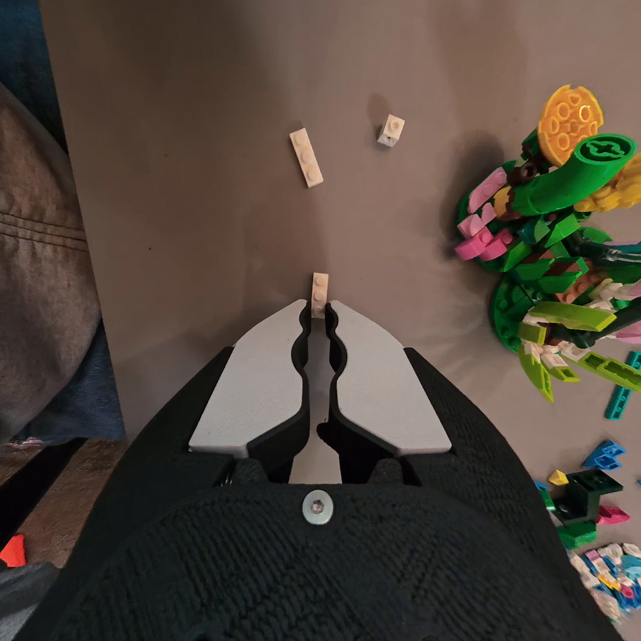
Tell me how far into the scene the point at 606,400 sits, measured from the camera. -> 0.180 metres
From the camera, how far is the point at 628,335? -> 0.129 metres
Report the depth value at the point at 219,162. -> 0.130 metres
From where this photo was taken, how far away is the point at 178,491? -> 0.056 metres
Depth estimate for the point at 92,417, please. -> 0.278 metres
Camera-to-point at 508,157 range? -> 0.139 metres
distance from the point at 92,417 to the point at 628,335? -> 0.422 metres
